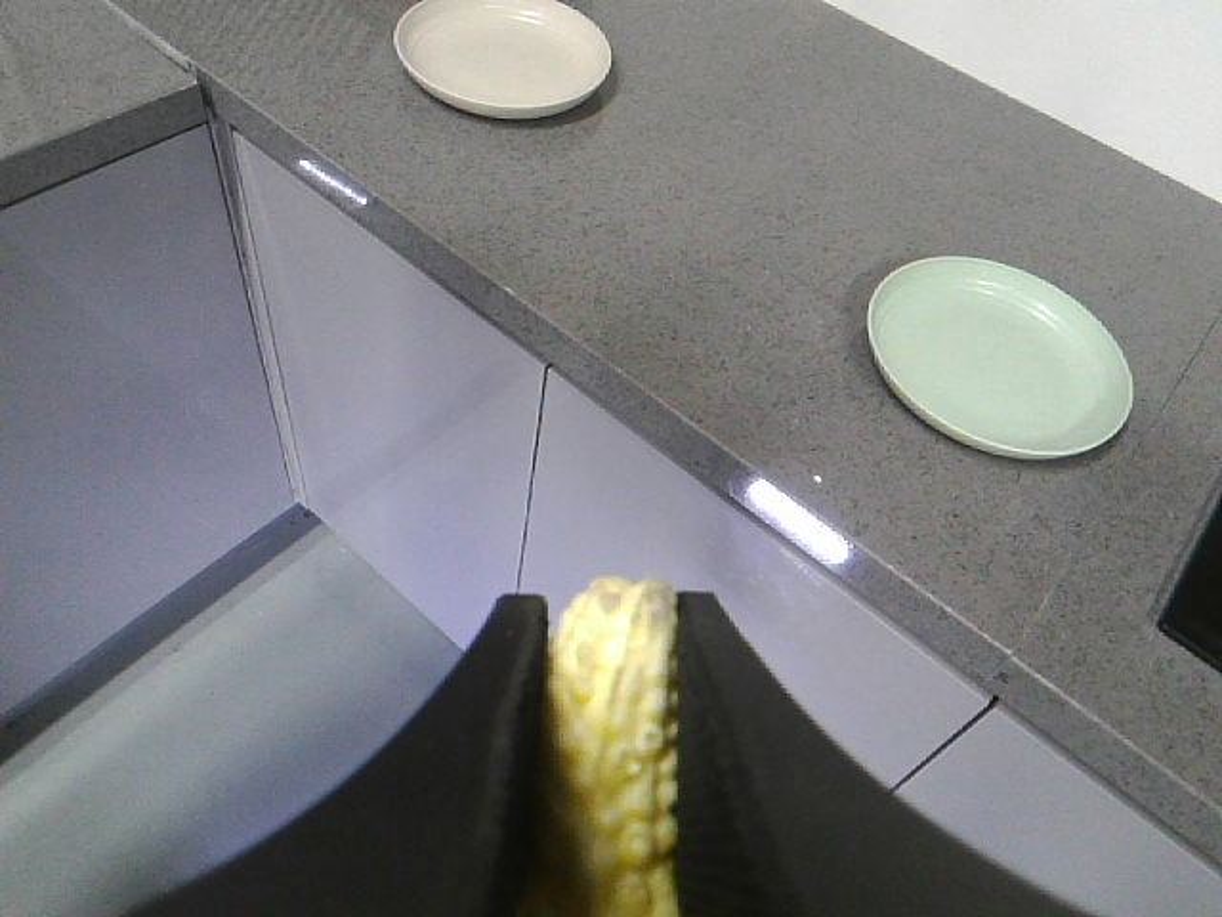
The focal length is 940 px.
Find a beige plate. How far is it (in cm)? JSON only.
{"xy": [501, 54], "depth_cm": 87.4}
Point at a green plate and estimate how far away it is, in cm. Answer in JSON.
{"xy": [997, 352], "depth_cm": 72.5}
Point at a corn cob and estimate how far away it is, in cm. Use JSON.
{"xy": [615, 747], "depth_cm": 10.2}
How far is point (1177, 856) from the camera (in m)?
0.585
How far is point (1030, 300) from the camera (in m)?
0.751
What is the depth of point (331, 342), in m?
0.971
